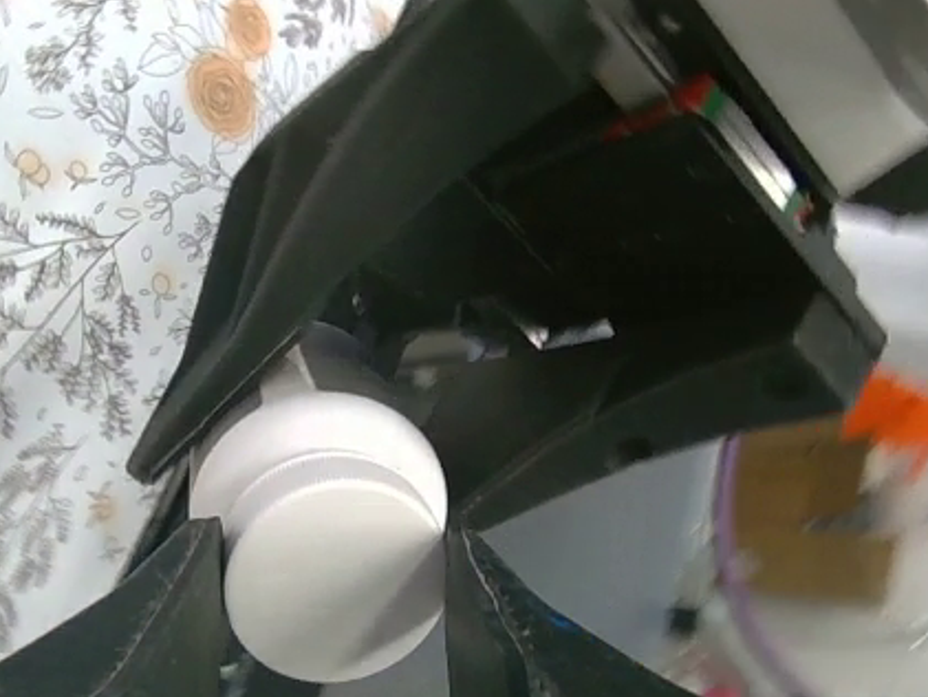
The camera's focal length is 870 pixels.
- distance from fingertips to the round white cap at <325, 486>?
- Roughly 15 millimetres.
